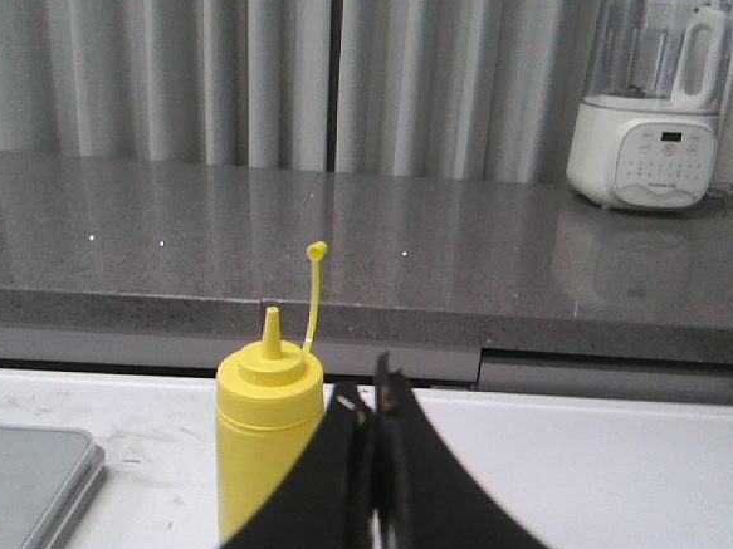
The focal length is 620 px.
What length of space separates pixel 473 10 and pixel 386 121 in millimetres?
239

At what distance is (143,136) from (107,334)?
0.65 metres

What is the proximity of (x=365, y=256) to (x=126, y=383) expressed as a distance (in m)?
0.30

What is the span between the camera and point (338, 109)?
1129 mm

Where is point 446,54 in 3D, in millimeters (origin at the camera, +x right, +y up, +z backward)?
(144, 393, -1102)

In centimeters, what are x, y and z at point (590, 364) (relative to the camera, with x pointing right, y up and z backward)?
(23.3, -9.4, -65.3)

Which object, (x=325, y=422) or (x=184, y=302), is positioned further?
(x=184, y=302)

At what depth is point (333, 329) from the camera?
2.038 ft

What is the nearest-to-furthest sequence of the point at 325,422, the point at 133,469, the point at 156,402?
1. the point at 325,422
2. the point at 133,469
3. the point at 156,402

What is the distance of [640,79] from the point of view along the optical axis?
0.94 m

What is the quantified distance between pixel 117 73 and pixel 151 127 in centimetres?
11.8

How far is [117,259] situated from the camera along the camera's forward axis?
27.17 inches

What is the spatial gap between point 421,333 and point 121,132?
83.5 centimetres

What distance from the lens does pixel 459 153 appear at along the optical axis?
1.15 m

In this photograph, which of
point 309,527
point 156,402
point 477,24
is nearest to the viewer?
point 309,527

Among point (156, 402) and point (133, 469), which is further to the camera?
point (156, 402)

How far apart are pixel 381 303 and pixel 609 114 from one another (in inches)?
21.94

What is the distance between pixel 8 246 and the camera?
2.312ft

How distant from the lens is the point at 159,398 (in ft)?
2.00

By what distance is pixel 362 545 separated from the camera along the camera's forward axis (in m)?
0.08

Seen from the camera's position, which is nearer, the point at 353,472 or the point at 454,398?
the point at 353,472

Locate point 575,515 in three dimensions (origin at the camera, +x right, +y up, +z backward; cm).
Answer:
(16.4, -19.0, -49.9)

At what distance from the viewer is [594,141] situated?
98.2 cm
